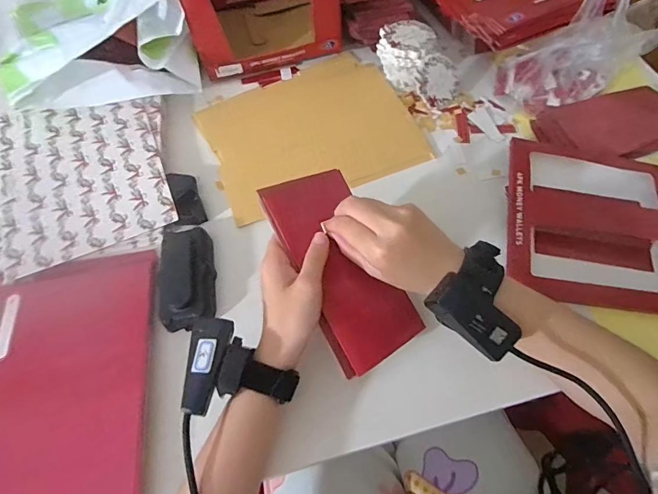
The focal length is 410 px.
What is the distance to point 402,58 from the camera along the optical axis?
0.535m

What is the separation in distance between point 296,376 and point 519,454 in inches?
11.09

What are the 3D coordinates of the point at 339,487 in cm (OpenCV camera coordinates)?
(1.3, 24.2, 41.1)

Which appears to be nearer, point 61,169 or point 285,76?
point 61,169

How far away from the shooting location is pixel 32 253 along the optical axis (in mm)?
452

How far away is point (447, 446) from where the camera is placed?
1.406ft

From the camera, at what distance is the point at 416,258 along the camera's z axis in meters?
0.314

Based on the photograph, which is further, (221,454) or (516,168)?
(516,168)

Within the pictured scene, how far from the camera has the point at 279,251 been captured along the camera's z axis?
34.9 centimetres

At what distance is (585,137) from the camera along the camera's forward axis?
48.6cm

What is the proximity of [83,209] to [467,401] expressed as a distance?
45.1cm

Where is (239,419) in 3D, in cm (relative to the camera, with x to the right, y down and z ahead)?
(-6.7, 13.2, 31.9)

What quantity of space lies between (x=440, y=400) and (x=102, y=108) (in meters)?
0.544

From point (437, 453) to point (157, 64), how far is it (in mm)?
561

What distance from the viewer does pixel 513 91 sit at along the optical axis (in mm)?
543

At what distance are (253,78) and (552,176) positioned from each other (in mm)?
427

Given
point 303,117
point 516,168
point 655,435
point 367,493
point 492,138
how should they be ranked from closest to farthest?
point 655,435, point 367,493, point 516,168, point 492,138, point 303,117

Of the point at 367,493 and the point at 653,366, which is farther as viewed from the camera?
the point at 367,493

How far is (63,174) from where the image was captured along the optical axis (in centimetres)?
50.0

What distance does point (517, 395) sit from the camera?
351 mm

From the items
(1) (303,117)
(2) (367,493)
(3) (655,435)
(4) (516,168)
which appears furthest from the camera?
(1) (303,117)

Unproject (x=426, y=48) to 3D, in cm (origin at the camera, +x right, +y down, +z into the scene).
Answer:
(13.3, -26.6, 54.0)

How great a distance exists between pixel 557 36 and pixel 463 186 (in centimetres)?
24.9
